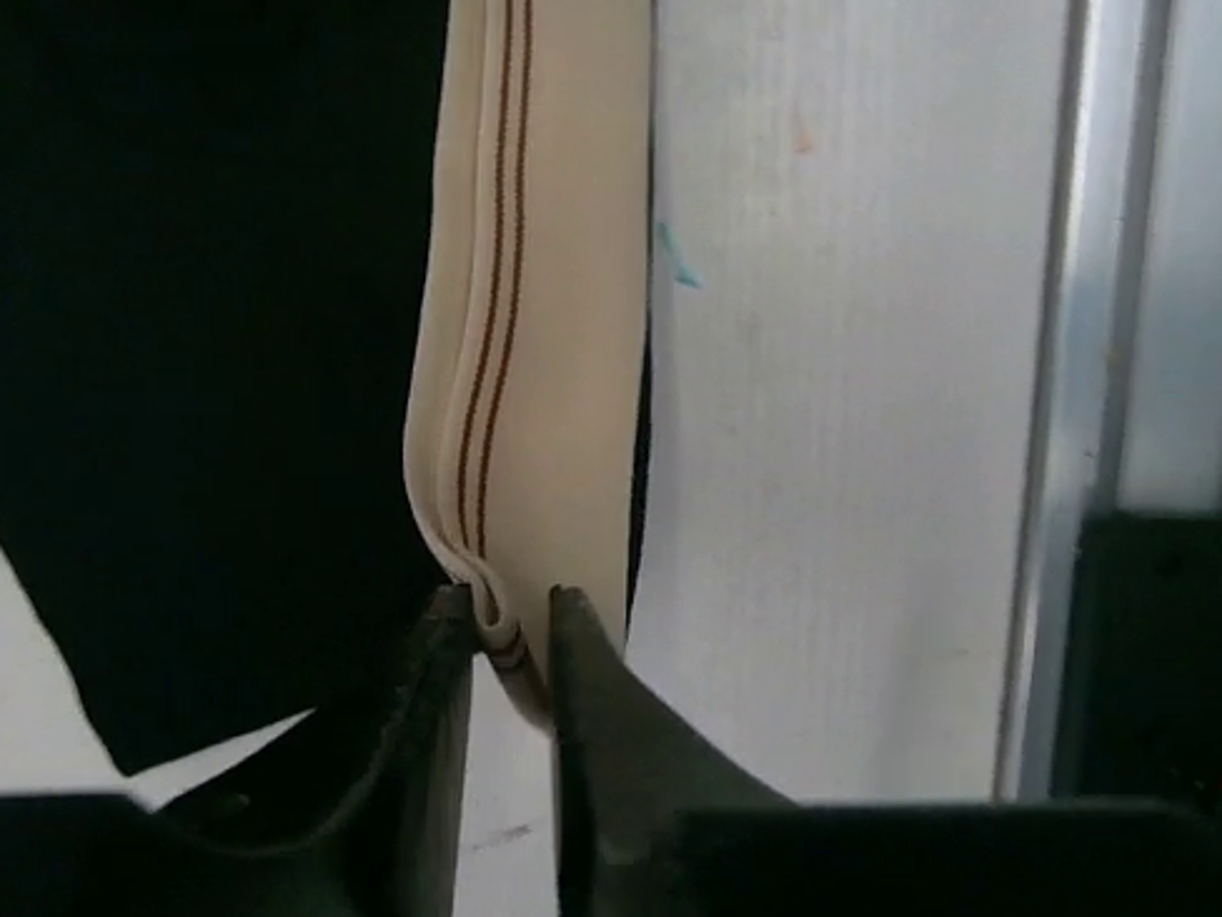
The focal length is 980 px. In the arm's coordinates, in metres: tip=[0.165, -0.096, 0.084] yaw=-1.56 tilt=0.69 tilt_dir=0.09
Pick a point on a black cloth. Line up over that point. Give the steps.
Black cloth: at (93, 93)
Where the gripper would land: (525, 571)
Error right in the picture ~ -0.098 m
Error up in the picture ~ 0.088 m
Picture right, in the arm's axes = (cos(yaw), sin(yaw)) = (cos(-1.56), sin(-1.56)) = (0.011, -1.000)
Picture up, in the arm's axes = (-sin(yaw), cos(yaw)) = (1.000, 0.011)
Move = error right * picture right + error up * picture up = -0.098 * (0.011, -1.000) + 0.088 * (1.000, 0.011) = (0.087, 0.099) m
Goal = tip + move = (0.165, -0.096) + (0.087, 0.099) = (0.252, 0.003) m
Length of the move = sqrt(0.087**2 + 0.099**2) = 0.132 m
Lined up to begin with (within 0.02 m)? 0.132 >= 0.02, so no
